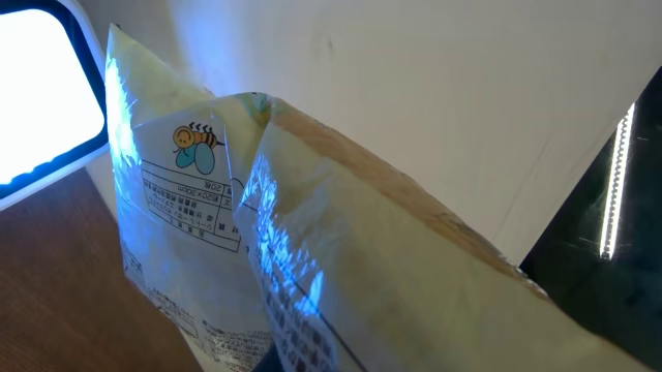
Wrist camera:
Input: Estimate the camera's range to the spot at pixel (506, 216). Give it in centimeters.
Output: 24.7
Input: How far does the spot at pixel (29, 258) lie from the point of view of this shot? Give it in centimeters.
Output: 24.7
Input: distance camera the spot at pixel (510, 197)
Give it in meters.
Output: 0.236
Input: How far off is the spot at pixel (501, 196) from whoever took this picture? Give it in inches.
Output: 9.3
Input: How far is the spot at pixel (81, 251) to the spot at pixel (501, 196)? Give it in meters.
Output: 0.350
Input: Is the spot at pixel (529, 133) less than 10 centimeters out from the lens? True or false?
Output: False
